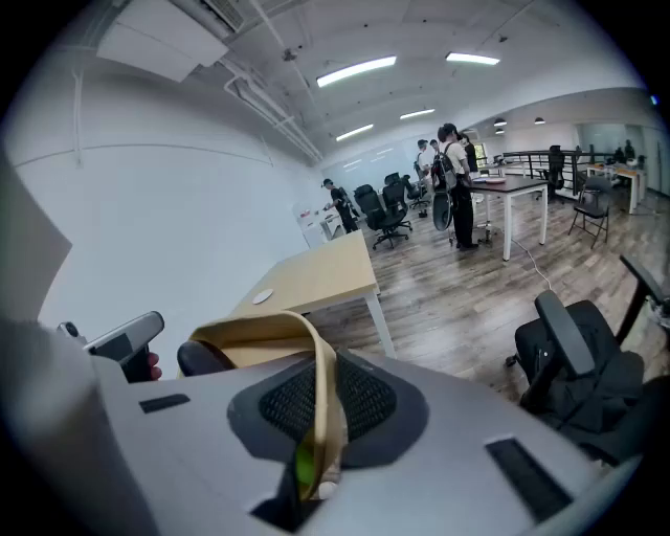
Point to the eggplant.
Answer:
(204, 358)

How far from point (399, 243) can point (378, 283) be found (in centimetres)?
114.4

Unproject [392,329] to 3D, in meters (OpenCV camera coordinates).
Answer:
(0.459, 0.488, 1.192)

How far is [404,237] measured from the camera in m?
2.74

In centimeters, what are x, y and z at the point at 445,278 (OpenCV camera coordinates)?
(111.5, 10.1, 141.0)

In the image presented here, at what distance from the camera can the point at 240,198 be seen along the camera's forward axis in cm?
138.4

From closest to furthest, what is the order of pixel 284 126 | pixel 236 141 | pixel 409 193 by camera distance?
pixel 236 141
pixel 284 126
pixel 409 193

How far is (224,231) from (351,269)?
107.0cm

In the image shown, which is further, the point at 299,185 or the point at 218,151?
the point at 299,185

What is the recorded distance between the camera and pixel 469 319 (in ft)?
3.05

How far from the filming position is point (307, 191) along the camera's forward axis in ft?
12.15

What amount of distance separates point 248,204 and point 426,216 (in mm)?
3585

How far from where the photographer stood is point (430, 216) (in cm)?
320.6

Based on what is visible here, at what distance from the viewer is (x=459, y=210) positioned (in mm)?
1442

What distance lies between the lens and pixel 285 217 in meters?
2.21

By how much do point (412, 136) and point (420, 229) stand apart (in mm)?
3673

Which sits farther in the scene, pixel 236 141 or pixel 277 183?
pixel 277 183

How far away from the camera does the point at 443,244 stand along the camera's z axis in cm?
197.2
